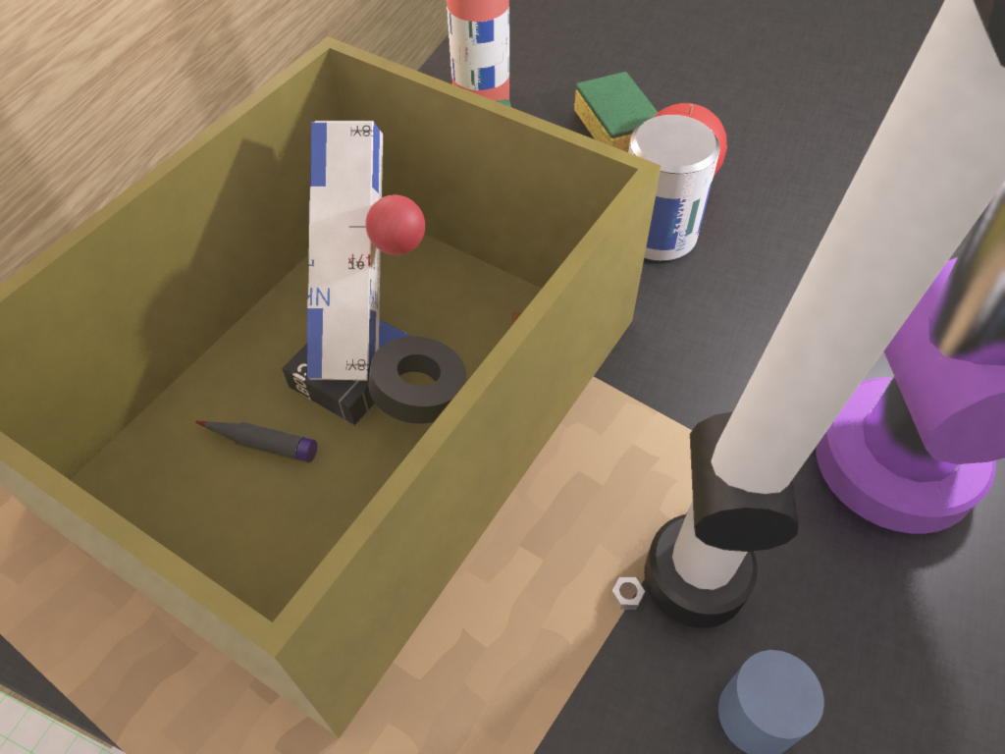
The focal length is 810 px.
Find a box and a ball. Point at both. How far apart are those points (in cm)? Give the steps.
Box: at (343, 250), depth ≈ 60.1 cm
Ball: at (395, 225), depth ≈ 57.0 cm
Offset across the image ≈ 4.4 cm
Depth offset = 60.1 - 57.0 = 3.1 cm
Distance = sqrt(offset across the image^2 + depth offset^2) = sqrt(4.4^2 + 3.1^2) = 5.4 cm
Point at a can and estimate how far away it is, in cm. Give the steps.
Location: (677, 181)
Edges: (669, 115), (689, 251)
Size in the image = sqrt((689 - 669)^2 + (251 - 115)^2) = 137 px
Real size ≈ 12.1 cm
Distance from the camera = focal length * real size / size in the image = 810 * 12.1 / 137 = 71.5 cm
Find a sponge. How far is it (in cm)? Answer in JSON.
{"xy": [612, 108], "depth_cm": 82.5}
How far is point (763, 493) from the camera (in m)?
0.420
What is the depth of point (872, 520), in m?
0.589
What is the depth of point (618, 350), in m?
0.688
